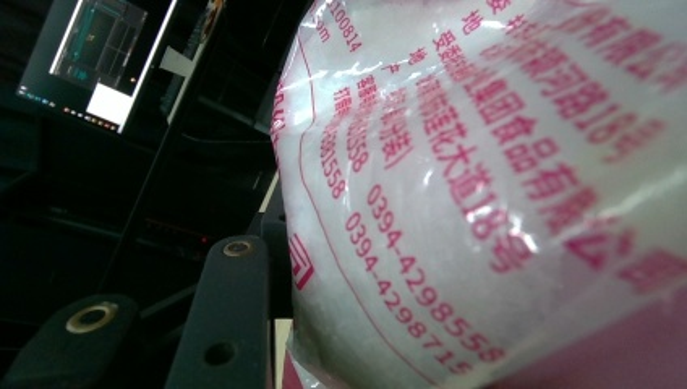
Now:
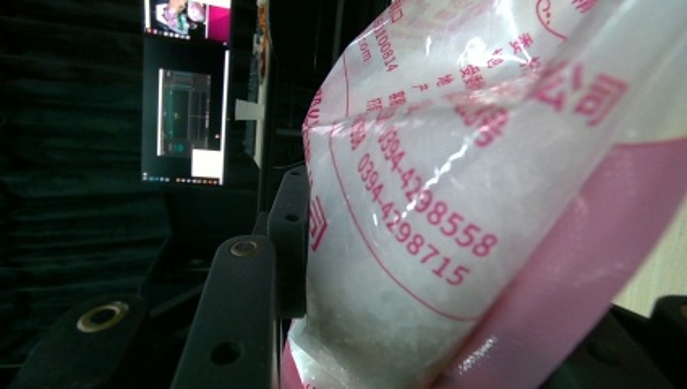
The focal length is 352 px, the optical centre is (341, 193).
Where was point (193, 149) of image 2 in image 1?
[98, 83]
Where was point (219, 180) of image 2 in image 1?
[119, 128]
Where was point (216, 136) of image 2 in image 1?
[131, 80]
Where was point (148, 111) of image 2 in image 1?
[54, 19]
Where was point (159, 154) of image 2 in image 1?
[51, 73]
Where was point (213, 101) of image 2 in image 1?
[141, 40]
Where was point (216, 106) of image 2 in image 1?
[143, 47]
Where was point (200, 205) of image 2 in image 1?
[85, 147]
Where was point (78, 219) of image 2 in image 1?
out of view
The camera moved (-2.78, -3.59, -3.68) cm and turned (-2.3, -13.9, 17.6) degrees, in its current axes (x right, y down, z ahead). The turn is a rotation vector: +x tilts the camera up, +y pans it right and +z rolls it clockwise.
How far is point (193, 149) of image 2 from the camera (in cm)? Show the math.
In image 1: (98, 83)
Lens distortion: small
Corrected for the turn = (98, 83) rotated by (2.3, 13.9, -17.6) degrees = (185, 140)
Disparity in y = 140 − 149 = -9 px, too small to triangulate
Depth ≈ 164.8 cm
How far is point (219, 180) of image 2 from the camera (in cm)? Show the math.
In image 1: (119, 128)
Lens distortion: small
Corrected for the turn = (119, 128) rotated by (2.3, 13.9, -17.6) degrees = (213, 172)
Disparity in y = 172 − 180 = -8 px, too small to triangulate
Depth ≈ 170.1 cm
